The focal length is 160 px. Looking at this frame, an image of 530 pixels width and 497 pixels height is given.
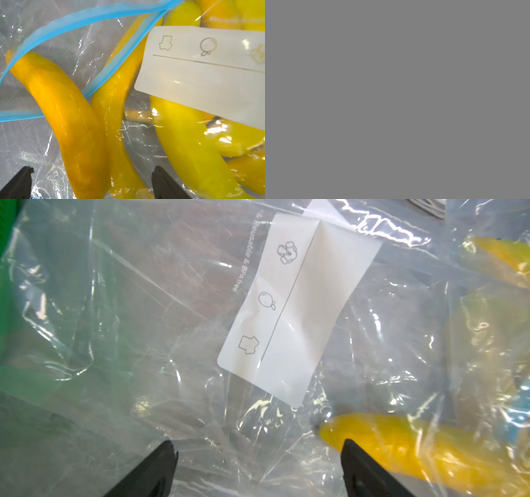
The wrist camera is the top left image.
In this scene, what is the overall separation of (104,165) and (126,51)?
0.09 meters

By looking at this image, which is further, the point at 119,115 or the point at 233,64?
the point at 119,115

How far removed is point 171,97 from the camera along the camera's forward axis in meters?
0.12

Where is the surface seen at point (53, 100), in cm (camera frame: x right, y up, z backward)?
(-6.2, -0.1, -11.7)

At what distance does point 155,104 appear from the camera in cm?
13.1

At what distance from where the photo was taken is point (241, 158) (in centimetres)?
14.2

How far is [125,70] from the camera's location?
0.470 feet

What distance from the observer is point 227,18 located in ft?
0.53

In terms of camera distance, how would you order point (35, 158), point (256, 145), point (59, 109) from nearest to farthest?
1. point (59, 109)
2. point (256, 145)
3. point (35, 158)

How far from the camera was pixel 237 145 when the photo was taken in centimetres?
13.4

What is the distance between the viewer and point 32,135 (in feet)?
0.55

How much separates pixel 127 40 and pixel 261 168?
0.13 m

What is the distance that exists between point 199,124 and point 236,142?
2.6 centimetres

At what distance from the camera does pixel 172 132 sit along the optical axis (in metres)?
0.13

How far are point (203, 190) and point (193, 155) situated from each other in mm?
26

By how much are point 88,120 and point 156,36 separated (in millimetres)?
80

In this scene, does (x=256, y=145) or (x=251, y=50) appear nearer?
(x=251, y=50)

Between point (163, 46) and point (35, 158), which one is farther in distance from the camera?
point (35, 158)

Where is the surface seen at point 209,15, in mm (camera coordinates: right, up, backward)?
(68, 73, -163)

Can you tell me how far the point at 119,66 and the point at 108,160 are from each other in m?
0.07

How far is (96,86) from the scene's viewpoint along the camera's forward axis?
0.483ft

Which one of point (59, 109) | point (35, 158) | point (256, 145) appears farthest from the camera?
point (35, 158)

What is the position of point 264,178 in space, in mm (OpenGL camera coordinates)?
(87, -50, -144)
